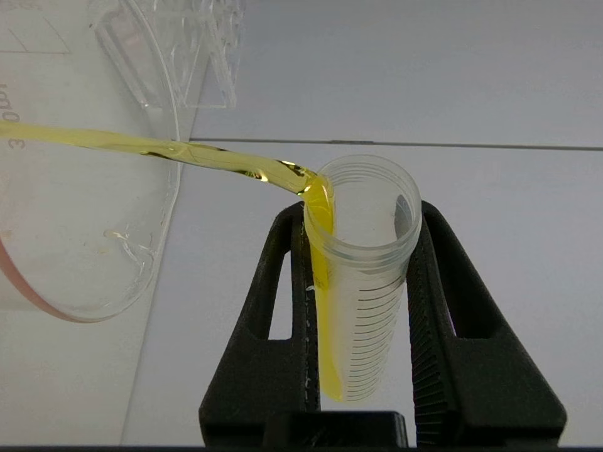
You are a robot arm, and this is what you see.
### I'm trying to tell which is farther from the camera, the graduated test tube at (367,295) or the surface at (460,100).
the surface at (460,100)

### How far into the scene is the surface at (540,193), counting from the camera (inches)? Roughly is fine.
15 inches

### The surface at (517,236) is less than 33 inches from camera, true? Answer yes or no.
yes

### Of the surface at (46,203) and the surface at (104,395), is the latter farther from the camera? Answer yes or no.
yes

### From this vantage point, how far off is the surface at (241,300) (inches)? Roughly is fine.
14 inches

### what depth is the surface at (401,53) at
(in inches) Roughly is fine.
19 inches

### Judging from the image, how far is the surface at (104,395) from the surface at (460,100) (inches)? Roughly is fine.
17 inches

